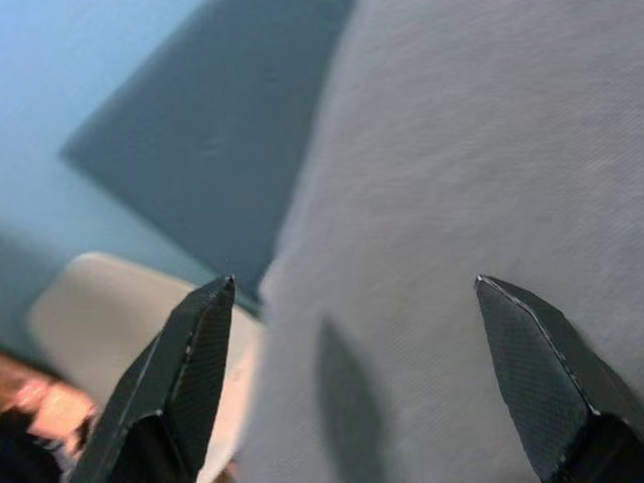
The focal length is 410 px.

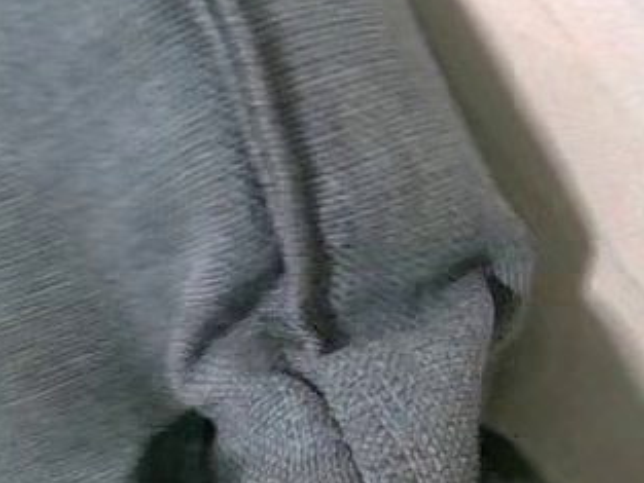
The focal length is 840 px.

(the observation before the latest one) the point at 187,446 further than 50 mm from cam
Yes
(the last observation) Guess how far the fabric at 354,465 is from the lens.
It's 82 mm away.
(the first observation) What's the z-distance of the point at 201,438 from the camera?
The camera is 81 mm from the point at 201,438.
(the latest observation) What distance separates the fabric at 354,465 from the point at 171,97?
43 mm
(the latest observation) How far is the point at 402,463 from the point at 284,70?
I get 44 mm.
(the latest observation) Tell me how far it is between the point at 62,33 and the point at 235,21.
Around 20 mm, point to point.
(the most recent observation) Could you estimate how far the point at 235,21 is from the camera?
It's roughly 92 mm from the lens.
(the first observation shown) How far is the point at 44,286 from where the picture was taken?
The point at 44,286 sits about 876 mm away.
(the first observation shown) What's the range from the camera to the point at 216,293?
Roughly 100 mm from the viewpoint.
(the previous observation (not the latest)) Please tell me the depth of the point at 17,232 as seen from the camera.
It's roughly 846 mm from the lens.
